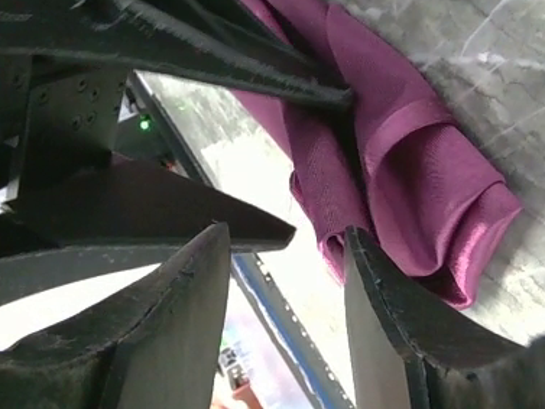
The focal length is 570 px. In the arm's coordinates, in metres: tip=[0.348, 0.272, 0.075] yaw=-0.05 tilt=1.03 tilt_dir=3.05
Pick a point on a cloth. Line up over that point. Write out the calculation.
Cloth: at (440, 208)
Spot straight below the gripper: (409, 177)
Error right in the image ≈ 0.013 m
Error up in the image ≈ 0.000 m
Image right, in the arm's axes = (cos(yaw), sin(yaw)) = (cos(-0.05), sin(-0.05)) = (0.999, -0.050)
Image up, in the arm's axes = (-sin(yaw), cos(yaw)) = (0.050, 0.999)
Move = error right * image right + error up * image up = 0.013 * (0.999, -0.050) + 0.000 * (0.050, 0.999) = (0.013, -0.001) m
Goal = tip + move = (0.348, 0.272) + (0.013, -0.001) = (0.361, 0.271) m
Length of the move = sqrt(0.013^2 + (-0.001)^2) = 0.013 m
Lined up already (within 0.02 m)? 0.013 < 0.02, so yes
